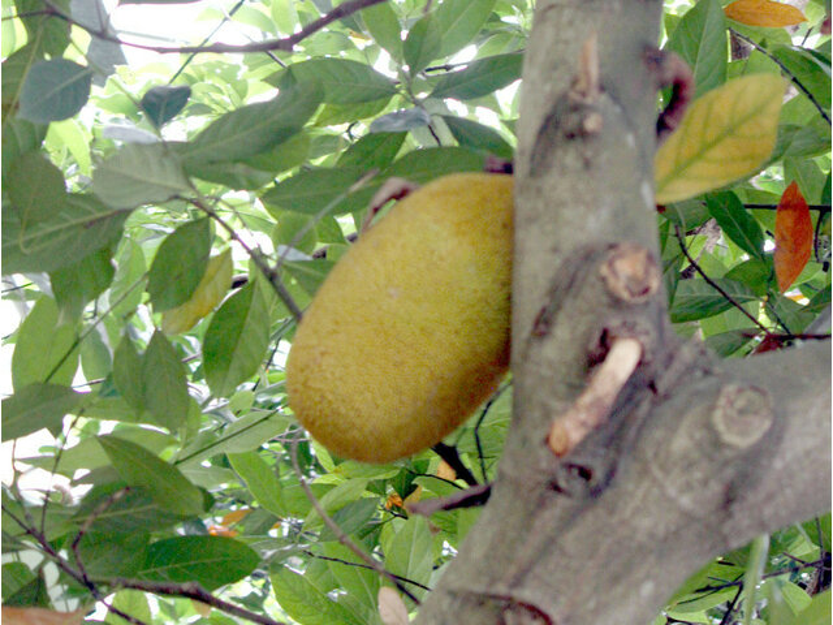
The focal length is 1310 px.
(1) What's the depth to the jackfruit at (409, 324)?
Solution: 1.21 m
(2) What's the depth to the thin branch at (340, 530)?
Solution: 1.36 m
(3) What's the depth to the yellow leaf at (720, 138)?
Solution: 1.22 m
